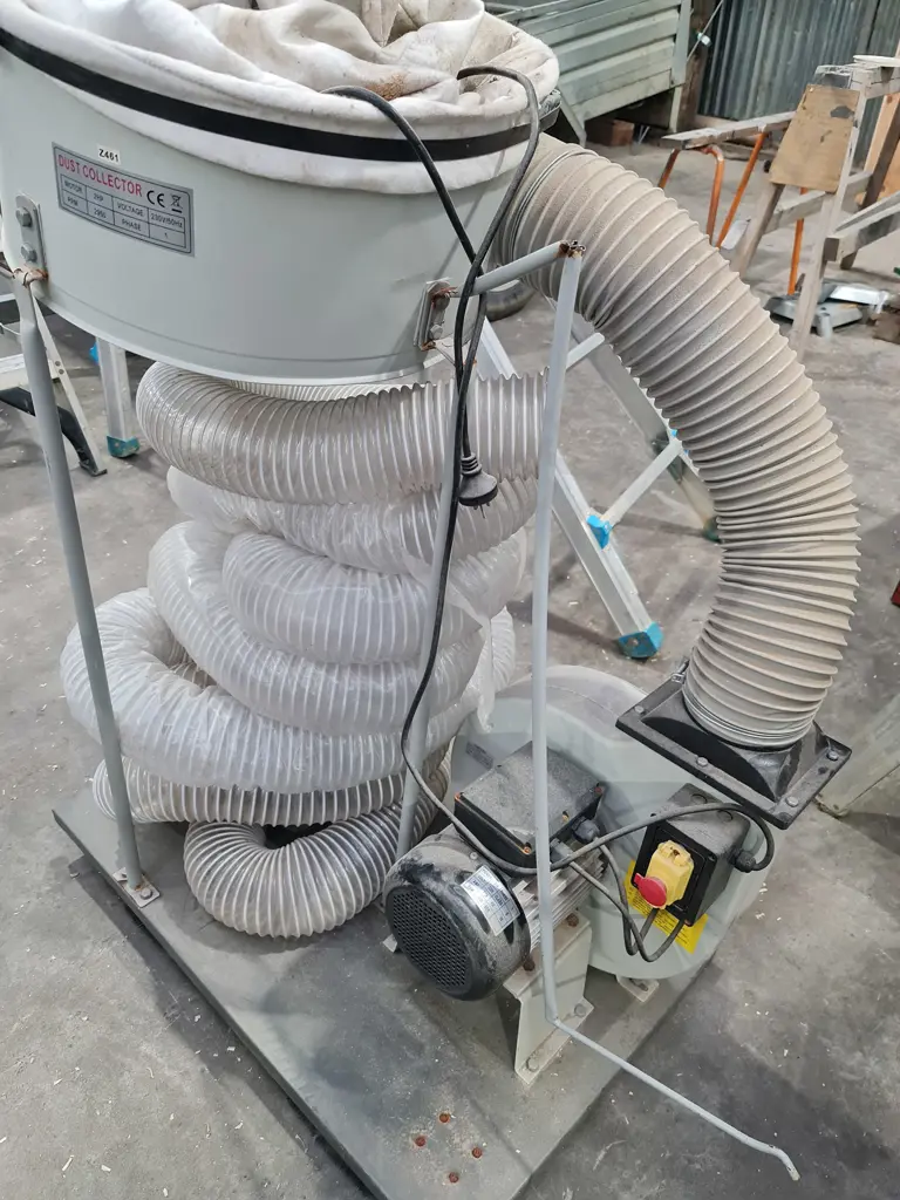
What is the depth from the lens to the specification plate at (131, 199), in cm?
65.0
